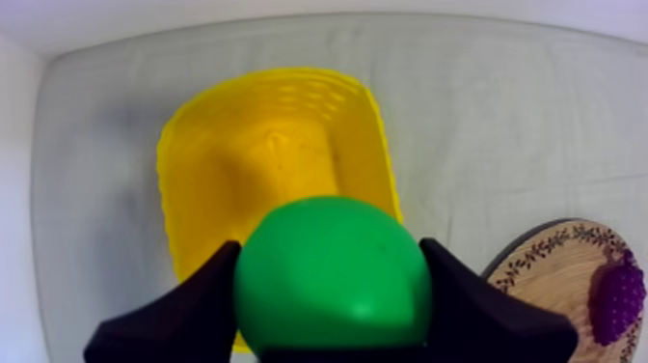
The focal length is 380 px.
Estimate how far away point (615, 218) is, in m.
0.40
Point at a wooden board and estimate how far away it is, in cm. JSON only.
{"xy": [548, 270], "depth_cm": 39.2}
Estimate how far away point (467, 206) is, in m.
0.41
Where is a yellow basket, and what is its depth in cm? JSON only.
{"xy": [273, 141], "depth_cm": 39.5}
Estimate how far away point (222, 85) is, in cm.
30.3
